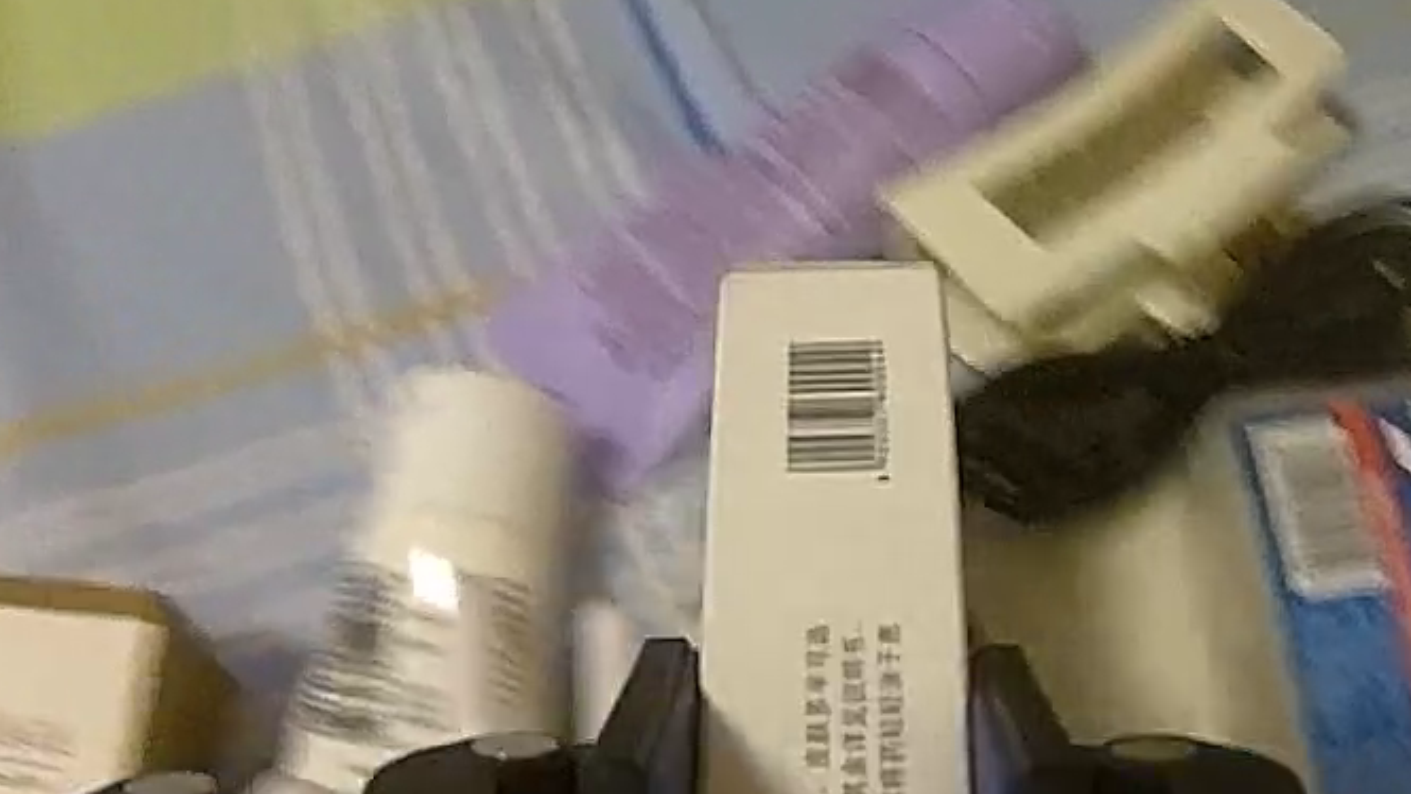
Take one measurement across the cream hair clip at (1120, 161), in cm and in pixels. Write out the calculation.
Physical size ≈ 4.1 cm
Edges: (1065, 83), (1209, 286)
Apparent size = √((1209 - 1065)² + (286 - 83)²) = 249 px
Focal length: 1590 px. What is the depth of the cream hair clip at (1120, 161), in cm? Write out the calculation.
Depth = focal length × physical size / apparent size = 1590 × 4.1 / 249 = 26.2 cm
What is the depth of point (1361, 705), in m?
0.199
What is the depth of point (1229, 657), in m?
0.235
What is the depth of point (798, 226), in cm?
25.7
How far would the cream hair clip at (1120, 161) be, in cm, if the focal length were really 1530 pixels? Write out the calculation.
Depth = focal length × physical size / apparent size = 1530 × 4.1 / 249 = 25.2 cm
